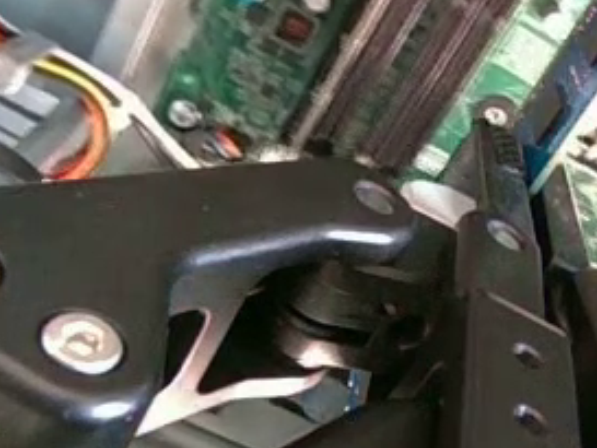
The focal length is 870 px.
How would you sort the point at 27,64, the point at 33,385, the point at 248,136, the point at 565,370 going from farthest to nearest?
the point at 248,136, the point at 27,64, the point at 565,370, the point at 33,385

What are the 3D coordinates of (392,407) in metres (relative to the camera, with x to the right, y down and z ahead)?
(0.010, 0.019, 0.089)

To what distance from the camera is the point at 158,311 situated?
0.274 ft

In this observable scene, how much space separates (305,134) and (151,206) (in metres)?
0.134

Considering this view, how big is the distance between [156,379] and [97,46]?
0.192 m

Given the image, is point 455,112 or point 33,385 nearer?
point 33,385

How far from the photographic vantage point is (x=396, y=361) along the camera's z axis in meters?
0.113

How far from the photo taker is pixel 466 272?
110 mm

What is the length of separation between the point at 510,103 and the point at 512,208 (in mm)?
101

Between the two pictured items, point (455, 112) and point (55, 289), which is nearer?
point (55, 289)

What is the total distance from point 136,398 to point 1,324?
0.041ft

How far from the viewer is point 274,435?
0.316 meters

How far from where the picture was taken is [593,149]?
22.8 cm

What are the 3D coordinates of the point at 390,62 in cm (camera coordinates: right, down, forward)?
(2.4, -4.2, 22.5)

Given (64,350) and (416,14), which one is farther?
(416,14)

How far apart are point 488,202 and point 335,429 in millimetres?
62

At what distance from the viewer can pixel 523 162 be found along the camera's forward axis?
0.160 meters

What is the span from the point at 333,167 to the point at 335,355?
0.025 meters

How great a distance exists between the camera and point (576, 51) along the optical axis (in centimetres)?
16.3

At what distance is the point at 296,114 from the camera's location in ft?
0.763

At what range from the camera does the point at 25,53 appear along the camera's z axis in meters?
0.218

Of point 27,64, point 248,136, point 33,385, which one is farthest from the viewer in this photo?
point 248,136

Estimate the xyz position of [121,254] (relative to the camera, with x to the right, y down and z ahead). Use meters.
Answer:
(-0.017, 0.003, 0.088)
